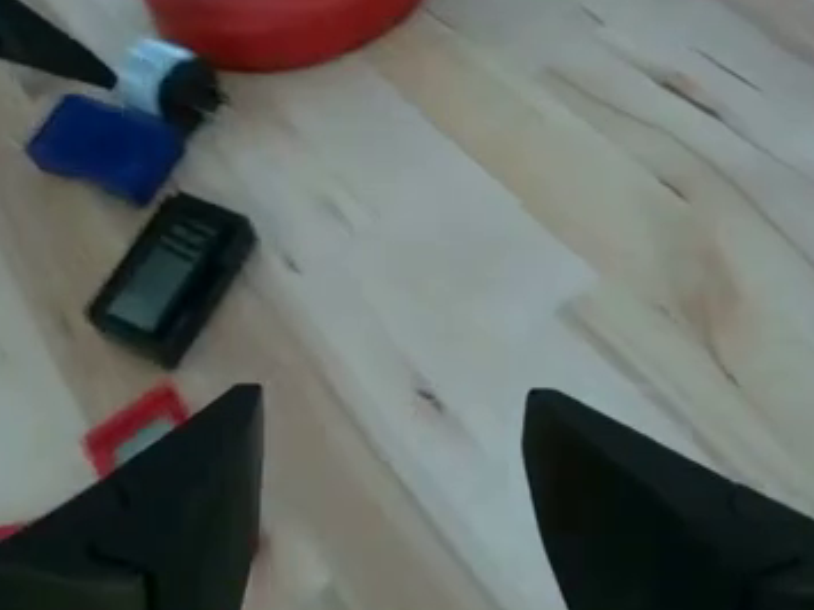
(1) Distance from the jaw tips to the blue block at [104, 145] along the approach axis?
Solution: 215 millimeters.
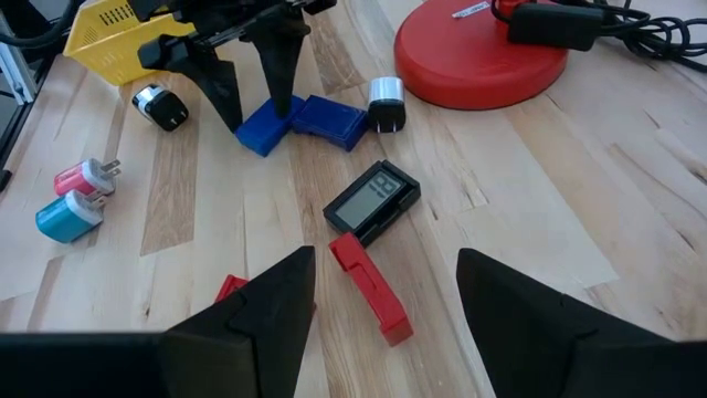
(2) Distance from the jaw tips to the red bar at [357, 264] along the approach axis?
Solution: 83 millimeters.
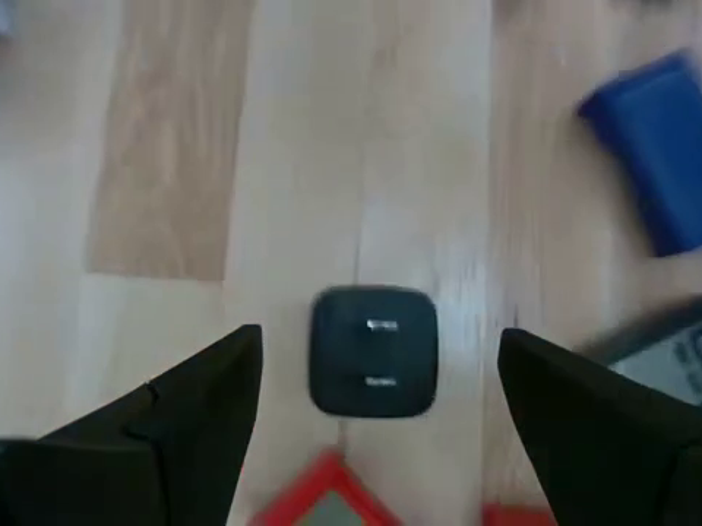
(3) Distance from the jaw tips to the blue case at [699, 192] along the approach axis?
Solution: 54 millimeters.
